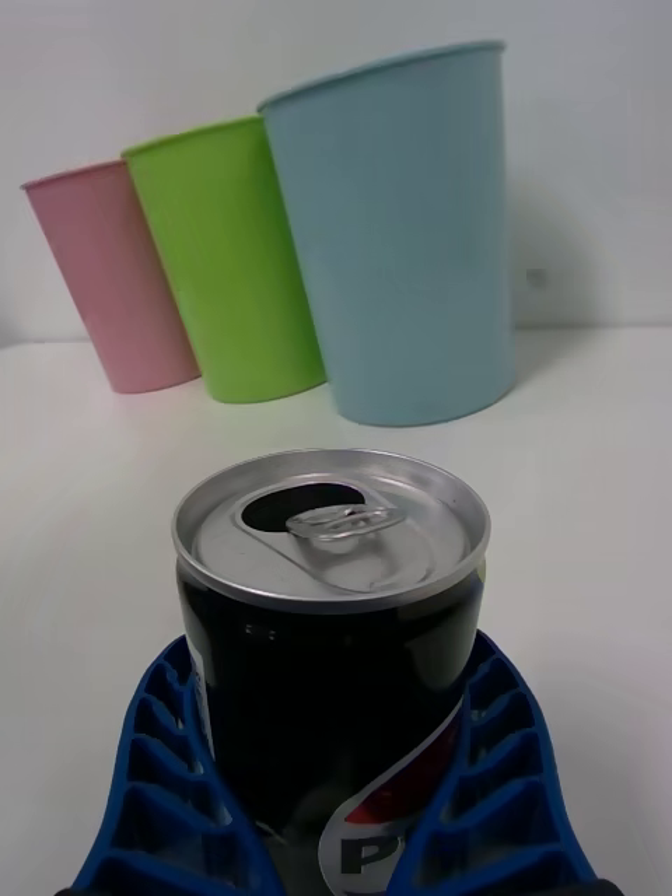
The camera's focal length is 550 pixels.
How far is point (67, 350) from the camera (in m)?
0.885
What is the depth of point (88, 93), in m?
0.657
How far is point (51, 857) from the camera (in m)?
0.178
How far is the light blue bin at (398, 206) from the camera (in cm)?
33.4
